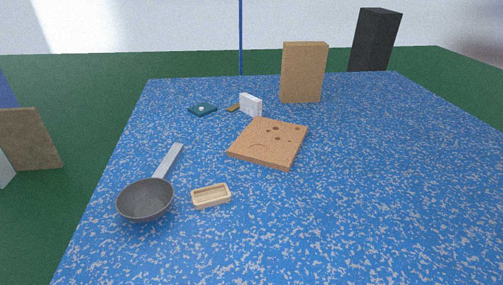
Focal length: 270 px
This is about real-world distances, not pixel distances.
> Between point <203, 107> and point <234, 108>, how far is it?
10.7 cm
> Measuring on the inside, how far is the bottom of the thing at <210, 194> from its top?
0.8 cm
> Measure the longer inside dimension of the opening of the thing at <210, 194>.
6.9 cm
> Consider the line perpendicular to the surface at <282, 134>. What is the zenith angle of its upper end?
0°
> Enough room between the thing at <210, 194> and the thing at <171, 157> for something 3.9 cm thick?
yes
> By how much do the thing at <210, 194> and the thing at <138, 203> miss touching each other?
3.8 cm
